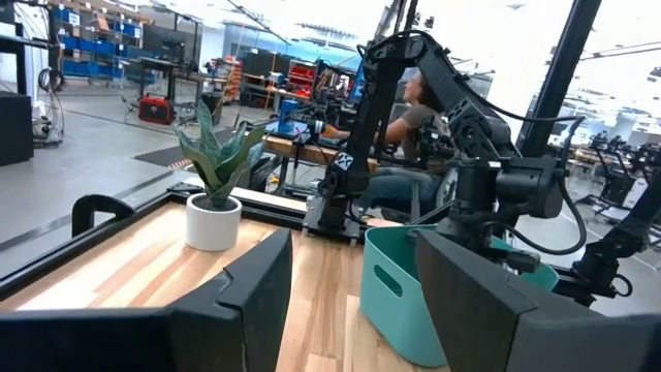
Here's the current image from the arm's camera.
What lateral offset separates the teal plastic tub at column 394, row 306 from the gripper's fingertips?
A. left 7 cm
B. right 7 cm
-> B
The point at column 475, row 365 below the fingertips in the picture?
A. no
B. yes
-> B
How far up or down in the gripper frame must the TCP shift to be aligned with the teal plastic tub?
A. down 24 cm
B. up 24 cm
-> A
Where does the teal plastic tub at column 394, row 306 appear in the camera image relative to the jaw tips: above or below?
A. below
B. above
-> A
